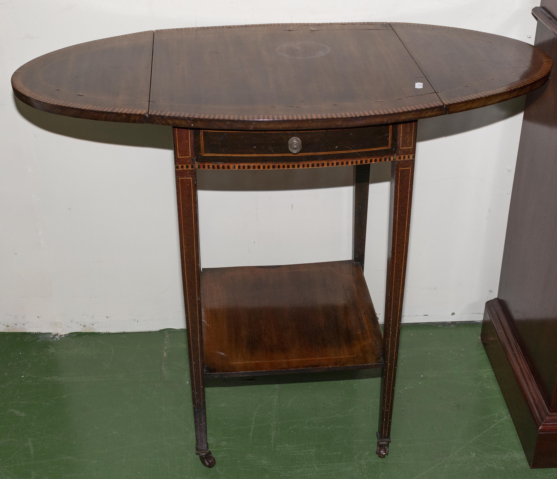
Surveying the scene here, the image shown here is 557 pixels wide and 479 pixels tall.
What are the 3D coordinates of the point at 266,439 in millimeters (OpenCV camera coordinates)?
(-38, 620, 1942)

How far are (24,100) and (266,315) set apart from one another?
0.95m

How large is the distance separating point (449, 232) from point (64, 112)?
55.8 inches

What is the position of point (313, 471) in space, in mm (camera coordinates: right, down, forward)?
(103, 679, 1835)

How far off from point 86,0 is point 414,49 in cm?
96

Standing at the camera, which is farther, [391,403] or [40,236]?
[40,236]

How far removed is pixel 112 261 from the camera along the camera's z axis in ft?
7.43

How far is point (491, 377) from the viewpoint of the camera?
2.16 meters

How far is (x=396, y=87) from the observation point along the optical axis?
1.40 meters

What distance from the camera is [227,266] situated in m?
2.23

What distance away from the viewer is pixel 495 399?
2.07 metres

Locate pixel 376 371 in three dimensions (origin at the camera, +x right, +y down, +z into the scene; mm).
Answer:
(344, 463, 2192)

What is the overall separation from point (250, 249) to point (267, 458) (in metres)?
0.72

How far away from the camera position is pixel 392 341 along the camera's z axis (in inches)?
66.7

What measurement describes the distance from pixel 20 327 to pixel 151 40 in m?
1.27

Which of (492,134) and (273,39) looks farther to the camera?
(492,134)

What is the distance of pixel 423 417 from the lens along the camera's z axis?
2010 millimetres

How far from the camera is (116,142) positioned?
2031mm

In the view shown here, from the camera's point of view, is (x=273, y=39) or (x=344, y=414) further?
(x=344, y=414)

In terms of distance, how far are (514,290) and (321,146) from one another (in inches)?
41.6

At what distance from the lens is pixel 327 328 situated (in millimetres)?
1917
